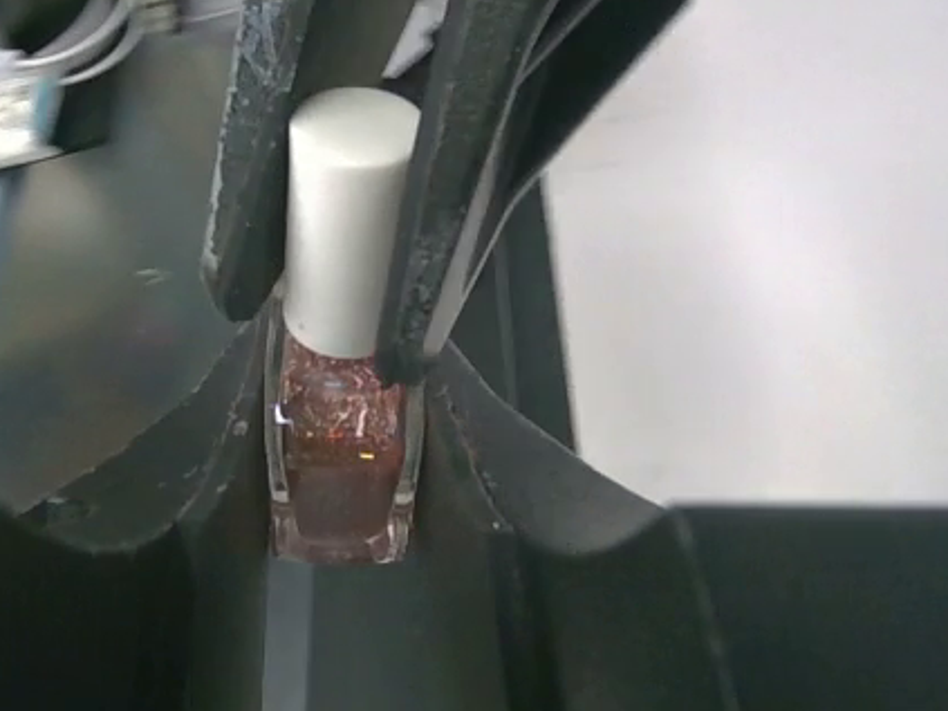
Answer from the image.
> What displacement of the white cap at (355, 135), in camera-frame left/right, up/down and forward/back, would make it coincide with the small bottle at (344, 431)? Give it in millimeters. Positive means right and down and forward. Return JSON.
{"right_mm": -1, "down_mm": 35, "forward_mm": 13}
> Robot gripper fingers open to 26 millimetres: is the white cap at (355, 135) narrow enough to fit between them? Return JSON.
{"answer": true}
